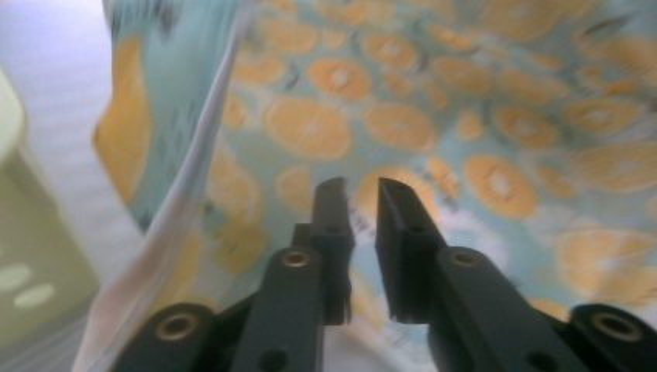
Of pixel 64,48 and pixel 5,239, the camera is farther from pixel 64,48.
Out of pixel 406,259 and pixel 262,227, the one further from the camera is pixel 262,227.
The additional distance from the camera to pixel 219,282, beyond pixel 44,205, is 1.3 inches.
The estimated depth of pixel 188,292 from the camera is 4.3 inches.
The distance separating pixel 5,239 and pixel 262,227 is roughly 3.0 inches.
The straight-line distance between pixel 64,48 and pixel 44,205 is 6.9 inches.
